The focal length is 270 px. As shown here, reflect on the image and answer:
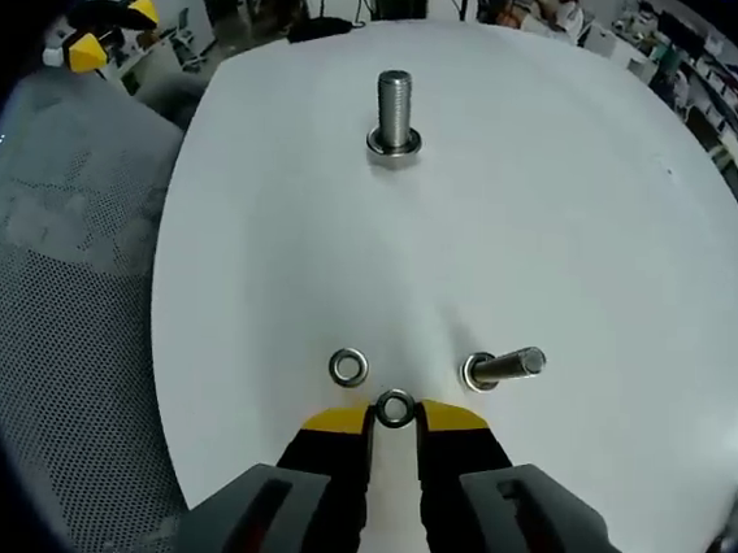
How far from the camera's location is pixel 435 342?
13.2cm

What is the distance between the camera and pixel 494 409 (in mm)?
116

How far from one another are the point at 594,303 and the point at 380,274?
139mm

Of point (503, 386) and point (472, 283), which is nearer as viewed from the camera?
point (503, 386)

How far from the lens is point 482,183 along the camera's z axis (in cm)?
17.0

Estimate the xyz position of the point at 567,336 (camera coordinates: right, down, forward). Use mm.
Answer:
(114, 34, 126)

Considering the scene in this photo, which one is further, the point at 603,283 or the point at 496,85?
the point at 496,85

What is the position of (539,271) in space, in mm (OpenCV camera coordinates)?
(102, -3, 142)

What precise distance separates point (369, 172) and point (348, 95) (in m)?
0.117

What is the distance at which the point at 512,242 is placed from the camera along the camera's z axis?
15.1 centimetres

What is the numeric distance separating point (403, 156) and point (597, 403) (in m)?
0.198

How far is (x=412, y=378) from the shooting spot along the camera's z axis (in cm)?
12.6

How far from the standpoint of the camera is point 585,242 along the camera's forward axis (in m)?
0.148

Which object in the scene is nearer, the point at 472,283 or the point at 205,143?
the point at 472,283

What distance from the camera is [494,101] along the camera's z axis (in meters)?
0.215

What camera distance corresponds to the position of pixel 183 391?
12.8 centimetres

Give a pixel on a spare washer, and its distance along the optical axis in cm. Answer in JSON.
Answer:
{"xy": [348, 366], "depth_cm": 13.1}
